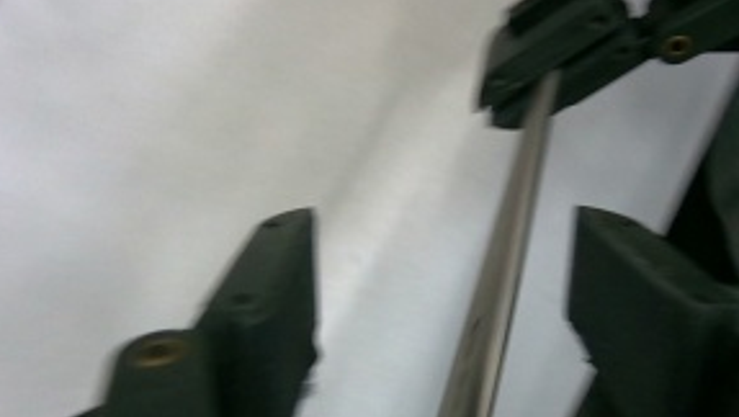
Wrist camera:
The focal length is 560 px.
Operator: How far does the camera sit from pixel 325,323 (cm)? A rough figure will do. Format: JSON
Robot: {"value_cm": 17}
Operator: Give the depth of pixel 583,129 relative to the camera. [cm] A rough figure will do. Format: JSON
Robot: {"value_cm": 20}
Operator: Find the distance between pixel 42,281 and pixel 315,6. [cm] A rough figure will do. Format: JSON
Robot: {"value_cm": 12}
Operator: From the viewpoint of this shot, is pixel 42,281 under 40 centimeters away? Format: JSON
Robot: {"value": true}
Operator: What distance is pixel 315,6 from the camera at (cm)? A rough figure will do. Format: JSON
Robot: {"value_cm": 19}
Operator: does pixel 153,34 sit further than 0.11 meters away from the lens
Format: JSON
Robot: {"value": true}
